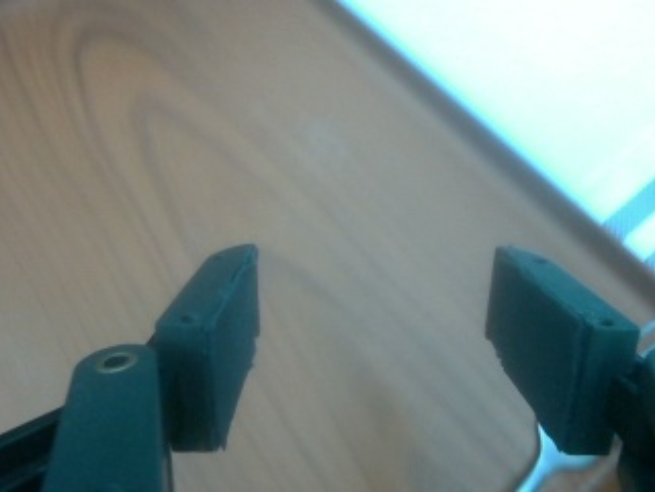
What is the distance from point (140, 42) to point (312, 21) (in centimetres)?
9.5

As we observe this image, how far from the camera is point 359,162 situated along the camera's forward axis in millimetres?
208

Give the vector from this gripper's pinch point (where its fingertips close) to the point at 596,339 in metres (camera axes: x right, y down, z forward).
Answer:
(0.032, 0.008, -0.044)

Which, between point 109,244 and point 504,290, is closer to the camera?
point 504,290

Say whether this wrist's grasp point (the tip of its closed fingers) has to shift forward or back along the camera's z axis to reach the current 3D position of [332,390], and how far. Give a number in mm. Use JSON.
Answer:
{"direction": "forward", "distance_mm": 53}

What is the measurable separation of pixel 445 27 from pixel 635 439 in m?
0.26

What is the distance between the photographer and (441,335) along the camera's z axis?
0.17 metres

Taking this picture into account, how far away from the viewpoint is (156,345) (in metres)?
0.07

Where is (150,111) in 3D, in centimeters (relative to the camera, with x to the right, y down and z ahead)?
(-8.8, -6.7, 22.3)

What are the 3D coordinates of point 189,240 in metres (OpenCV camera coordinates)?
(-0.060, -0.002, 0.193)

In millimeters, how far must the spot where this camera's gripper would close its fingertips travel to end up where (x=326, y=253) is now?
78

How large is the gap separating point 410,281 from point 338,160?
0.220 ft

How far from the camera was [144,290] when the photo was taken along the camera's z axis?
18.4 centimetres

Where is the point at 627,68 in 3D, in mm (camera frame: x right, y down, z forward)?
(168, -99, 246)

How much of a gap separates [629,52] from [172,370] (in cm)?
29.8

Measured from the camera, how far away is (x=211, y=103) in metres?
0.23

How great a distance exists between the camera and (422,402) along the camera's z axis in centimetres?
16.3

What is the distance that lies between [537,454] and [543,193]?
109mm

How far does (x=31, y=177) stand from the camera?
0.21m

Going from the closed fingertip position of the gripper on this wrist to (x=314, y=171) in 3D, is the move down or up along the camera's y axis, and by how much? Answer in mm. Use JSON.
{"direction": "up", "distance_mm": 41}

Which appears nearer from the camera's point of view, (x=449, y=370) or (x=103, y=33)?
(x=449, y=370)

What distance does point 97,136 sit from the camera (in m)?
0.22

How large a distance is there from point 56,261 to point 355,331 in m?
0.13

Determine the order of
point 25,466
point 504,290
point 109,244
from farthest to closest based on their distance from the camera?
point 109,244
point 504,290
point 25,466

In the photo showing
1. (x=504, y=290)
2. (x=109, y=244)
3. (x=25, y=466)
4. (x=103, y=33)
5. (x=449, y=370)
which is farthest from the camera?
(x=103, y=33)

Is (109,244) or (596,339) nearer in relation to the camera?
(596,339)

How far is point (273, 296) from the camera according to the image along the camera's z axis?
18.1 cm
